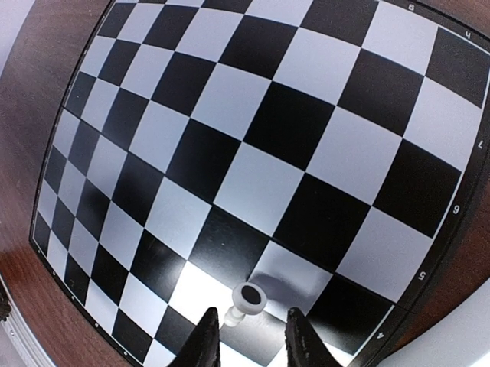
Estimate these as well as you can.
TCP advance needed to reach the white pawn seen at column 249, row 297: 1 cm
